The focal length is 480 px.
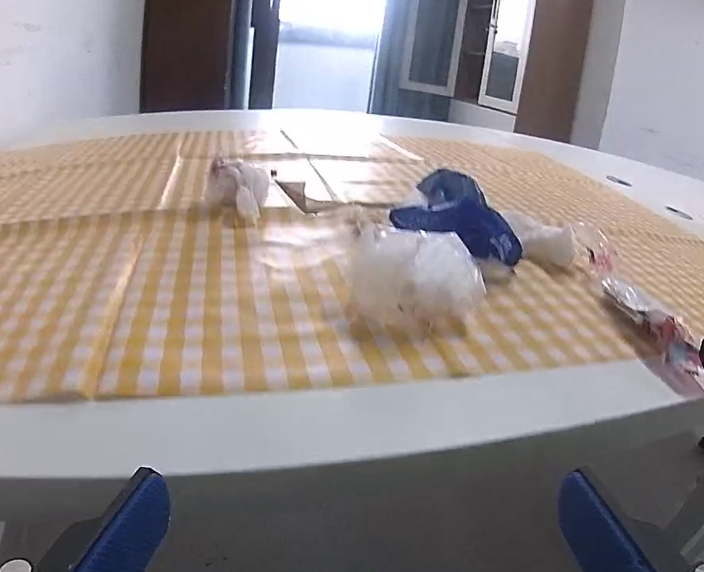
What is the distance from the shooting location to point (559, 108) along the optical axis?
8.297 ft

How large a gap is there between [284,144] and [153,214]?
0.40 m

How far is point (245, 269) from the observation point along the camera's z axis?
1.121 feet

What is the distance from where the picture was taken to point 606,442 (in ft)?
0.77

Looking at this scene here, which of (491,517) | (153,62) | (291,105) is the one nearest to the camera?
(491,517)

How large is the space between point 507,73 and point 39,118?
247.4 cm

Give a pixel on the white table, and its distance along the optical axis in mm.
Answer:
(199, 443), 190 mm

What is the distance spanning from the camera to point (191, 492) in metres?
0.18

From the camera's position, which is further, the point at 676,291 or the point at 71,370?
the point at 676,291

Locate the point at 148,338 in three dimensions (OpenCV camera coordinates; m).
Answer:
(-0.115, 0.027, 0.254)

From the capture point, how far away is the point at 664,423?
24.9 centimetres

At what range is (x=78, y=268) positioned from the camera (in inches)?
12.71

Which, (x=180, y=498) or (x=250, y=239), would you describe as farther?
(x=250, y=239)

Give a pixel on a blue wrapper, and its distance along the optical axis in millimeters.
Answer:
(463, 215), 359 millimeters

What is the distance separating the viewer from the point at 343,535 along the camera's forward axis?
923 mm

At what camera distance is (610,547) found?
3.09 inches

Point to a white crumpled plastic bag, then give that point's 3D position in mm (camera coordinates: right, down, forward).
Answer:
[412, 286], at (33, 0, 267)

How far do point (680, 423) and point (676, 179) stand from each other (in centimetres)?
151.2

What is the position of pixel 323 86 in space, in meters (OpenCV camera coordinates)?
(-0.228, -1.577, 3.584)

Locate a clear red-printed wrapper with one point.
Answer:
[647, 317]

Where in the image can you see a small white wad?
[236, 185]

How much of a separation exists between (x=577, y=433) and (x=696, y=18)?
3229 millimetres
